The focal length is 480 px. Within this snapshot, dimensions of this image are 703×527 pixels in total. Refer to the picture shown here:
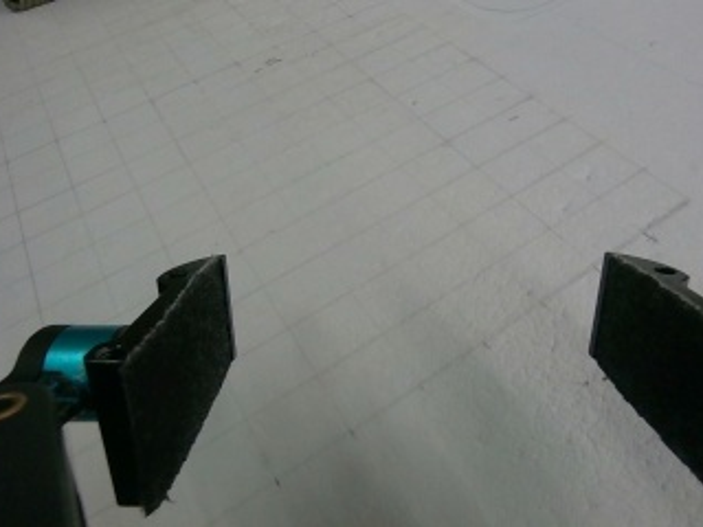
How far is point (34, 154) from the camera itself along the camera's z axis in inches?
9.01

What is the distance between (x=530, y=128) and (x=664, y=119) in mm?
54

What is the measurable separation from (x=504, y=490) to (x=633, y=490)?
32 millimetres

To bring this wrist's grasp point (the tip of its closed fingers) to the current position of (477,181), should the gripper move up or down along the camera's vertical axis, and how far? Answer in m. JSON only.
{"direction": "up", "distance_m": 0.038}

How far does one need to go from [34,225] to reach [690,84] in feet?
0.94

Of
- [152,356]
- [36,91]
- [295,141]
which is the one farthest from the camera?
[36,91]

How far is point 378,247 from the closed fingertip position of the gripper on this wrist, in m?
0.06

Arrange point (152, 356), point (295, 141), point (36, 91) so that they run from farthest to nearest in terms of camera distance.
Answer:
point (36, 91) > point (295, 141) > point (152, 356)

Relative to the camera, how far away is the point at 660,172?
0.576ft

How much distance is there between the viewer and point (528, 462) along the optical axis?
124 mm

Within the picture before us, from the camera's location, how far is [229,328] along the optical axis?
0.10 metres

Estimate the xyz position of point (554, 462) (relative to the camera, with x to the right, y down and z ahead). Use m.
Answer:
(0.053, 0.052, 0.123)

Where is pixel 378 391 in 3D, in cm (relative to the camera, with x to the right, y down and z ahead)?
(0.8, 3.8, 14.0)

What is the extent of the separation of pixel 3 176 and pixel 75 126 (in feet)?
0.13

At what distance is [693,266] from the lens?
0.496 ft

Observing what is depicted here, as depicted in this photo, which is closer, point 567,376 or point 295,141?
point 567,376

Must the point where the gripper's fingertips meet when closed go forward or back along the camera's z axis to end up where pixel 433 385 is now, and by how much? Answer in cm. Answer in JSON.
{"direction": "forward", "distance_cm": 2.7}

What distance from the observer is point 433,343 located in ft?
0.48

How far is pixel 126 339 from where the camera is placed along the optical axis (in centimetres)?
6.9

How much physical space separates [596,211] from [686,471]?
0.09 m

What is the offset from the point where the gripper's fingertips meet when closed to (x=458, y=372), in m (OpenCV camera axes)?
(0.020, 0.026, 0.029)

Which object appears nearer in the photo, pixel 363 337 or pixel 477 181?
pixel 363 337

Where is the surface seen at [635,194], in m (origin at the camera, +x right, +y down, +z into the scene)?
(0.104, -0.025, 0.171)

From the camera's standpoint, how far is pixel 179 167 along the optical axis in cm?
21.1

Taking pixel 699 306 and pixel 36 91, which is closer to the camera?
pixel 699 306

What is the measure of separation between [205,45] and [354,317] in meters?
0.20

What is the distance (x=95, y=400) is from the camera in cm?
6.6
